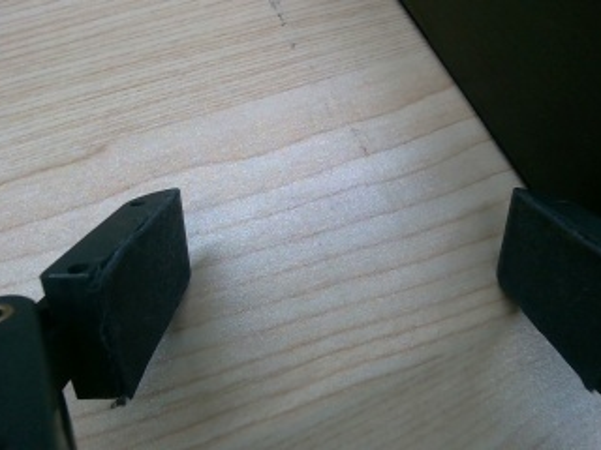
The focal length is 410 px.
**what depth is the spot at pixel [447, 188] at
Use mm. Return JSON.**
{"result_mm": 110}

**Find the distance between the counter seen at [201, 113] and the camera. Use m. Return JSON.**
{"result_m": 0.123}

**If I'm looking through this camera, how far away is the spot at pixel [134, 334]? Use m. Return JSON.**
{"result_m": 0.070}

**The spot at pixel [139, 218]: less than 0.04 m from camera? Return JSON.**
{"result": false}

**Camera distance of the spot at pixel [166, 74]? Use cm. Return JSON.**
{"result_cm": 13.0}

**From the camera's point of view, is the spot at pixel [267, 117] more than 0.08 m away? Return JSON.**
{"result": true}

